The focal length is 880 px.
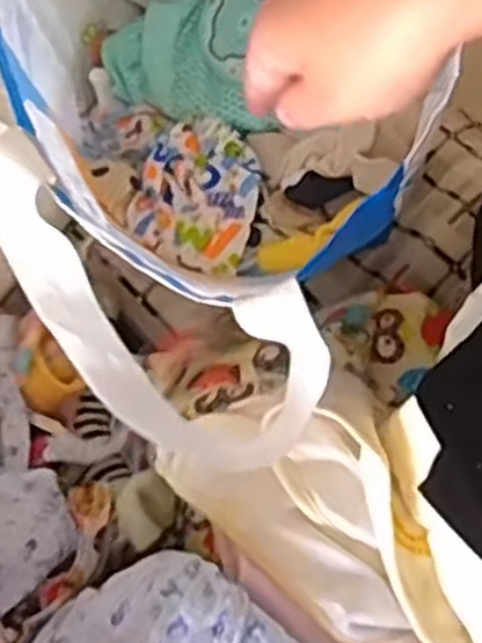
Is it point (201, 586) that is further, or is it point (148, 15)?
point (148, 15)

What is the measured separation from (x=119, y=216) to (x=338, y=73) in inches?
9.69

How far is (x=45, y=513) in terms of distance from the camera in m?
0.454

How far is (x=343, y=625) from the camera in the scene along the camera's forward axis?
427mm

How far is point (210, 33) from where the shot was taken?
0.527 meters

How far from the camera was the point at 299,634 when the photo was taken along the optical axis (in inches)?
17.00

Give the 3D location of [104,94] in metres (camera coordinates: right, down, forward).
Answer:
(-0.084, -0.142, 0.549)

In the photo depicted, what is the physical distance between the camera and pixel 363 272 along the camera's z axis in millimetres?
584

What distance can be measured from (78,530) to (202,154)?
21.8 cm

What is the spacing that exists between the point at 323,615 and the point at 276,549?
0.127ft

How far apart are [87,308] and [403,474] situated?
17.9cm

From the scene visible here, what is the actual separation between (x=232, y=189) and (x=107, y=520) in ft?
0.640

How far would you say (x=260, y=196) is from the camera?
512 millimetres

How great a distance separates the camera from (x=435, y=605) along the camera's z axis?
1.455 feet

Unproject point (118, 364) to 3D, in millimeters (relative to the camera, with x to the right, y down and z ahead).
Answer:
(-53, 18, 396)

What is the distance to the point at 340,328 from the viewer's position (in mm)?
499

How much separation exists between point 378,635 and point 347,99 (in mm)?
268

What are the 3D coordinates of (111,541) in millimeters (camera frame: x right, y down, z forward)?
(-68, 117, 493)

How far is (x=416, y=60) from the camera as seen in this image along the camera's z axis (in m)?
0.271
